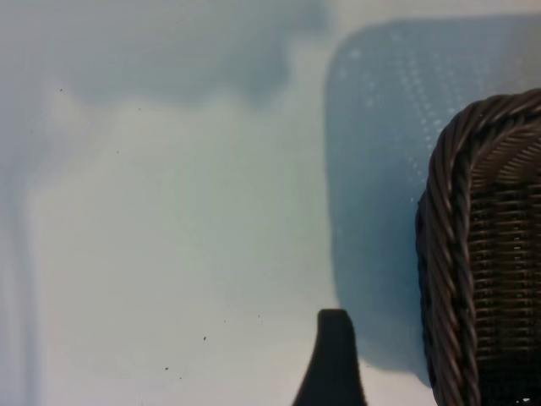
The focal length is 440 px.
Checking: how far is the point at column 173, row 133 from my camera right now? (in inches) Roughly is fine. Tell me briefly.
6 inches.
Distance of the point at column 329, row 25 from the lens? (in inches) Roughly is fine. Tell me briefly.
6 inches from the camera.
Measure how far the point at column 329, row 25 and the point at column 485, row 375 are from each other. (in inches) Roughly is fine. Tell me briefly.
Roughly 6 inches in a straight line.
